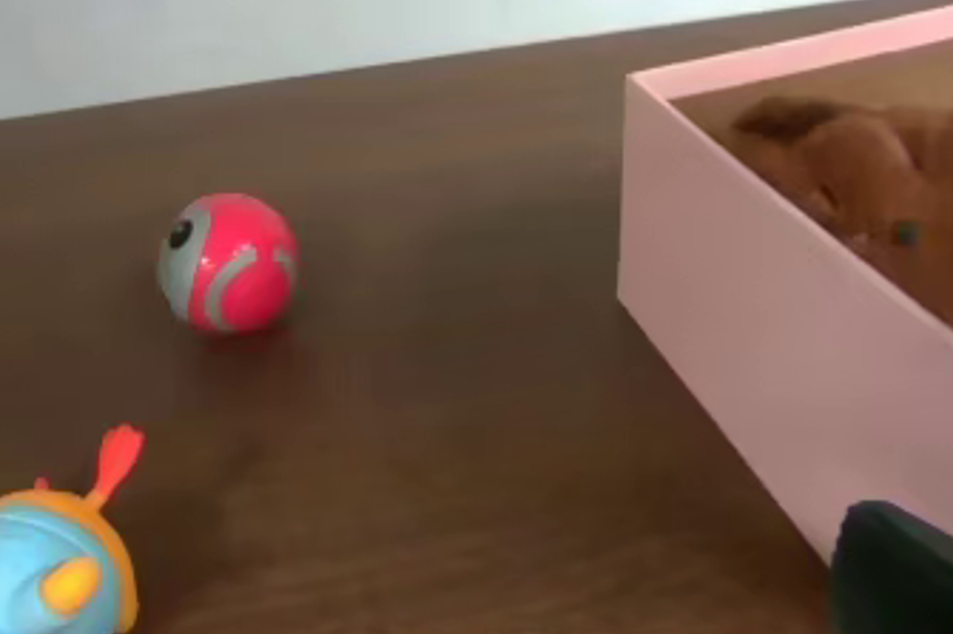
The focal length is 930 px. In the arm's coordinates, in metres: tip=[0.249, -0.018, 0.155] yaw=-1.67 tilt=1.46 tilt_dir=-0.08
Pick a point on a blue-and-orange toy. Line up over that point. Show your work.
Blue-and-orange toy: pixel (41, 567)
Spot straight below the gripper: below the picture
Error right in the picture ≈ -0.109 m
Error up in the picture ≈ 0.095 m
Picture right, in the arm's axes = (cos(yaw), sin(yaw)) = (cos(-1.67), sin(-1.67)) = (-0.099, -0.995)
Picture up, in the arm's axes = (-sin(yaw), cos(yaw)) = (0.995, -0.099)
Move = error right × picture right + error up × picture up = -0.109 × (-0.099, -0.995) + 0.095 × (0.995, -0.099) = (0.105, 0.099) m
New position = tip + move = (0.249, -0.018) + (0.105, 0.099) = (0.354, 0.081) m
Length of the move = √(0.105² + 0.099²) = 0.144 m
Lined up before the move (within 0.02 m)? 0.144 ≥ 0.02, so no
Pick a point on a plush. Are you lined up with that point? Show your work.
Plush: pixel (931, 186)
Spot straight below the gripper: below the picture
Error right in the picture ≈ 0.169 m
Error up in the picture ≈ 0.210 m
Picture right, in the arm's axes = (cos(yaw), sin(yaw)) = (cos(-1.67), sin(-1.67)) = (-0.099, -0.995)
Picture up, in the arm's axes = (-sin(yaw), cos(yaw)) = (0.995, -0.099)
Move = error right × picture right + error up × picture up = 0.169 × (-0.099, -0.995) + 0.210 × (0.995, -0.099) = (0.192, -0.189) m
New position = tip + move = (0.249, -0.018) + (0.192, -0.189) = (0.441, -0.207) m
Length of the move = √(0.192² + (-0.189)²) = 0.269 m
Lined up (within 0.02 m)? 0.269 ≥ 0.02, so no
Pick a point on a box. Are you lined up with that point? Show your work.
Box: pixel (869, 407)
Spot straight below the gripper: below the picture
Error right in the picture ≈ 0.114 m
Error up in the picture ≈ 0.120 m
Picture right, in the arm's axes = (cos(yaw), sin(yaw)) = (cos(-1.67), sin(-1.67)) = (-0.099, -0.995)
Picture up, in the arm's axes = (-sin(yaw), cos(yaw)) = (0.995, -0.099)
Move = error right × picture right + error up × picture up = 0.114 × (-0.099, -0.995) + 0.120 × (0.995, -0.099) = (0.108, -0.125) m
New position = tip + move = (0.249, -0.018) + (0.108, -0.125) = (0.357, -0.143) m
Length of the move = √(0.108² + (-0.125)²) = 0.165 m
Lined up (within 0.02 m)? 0.165 ≥ 0.02, so no
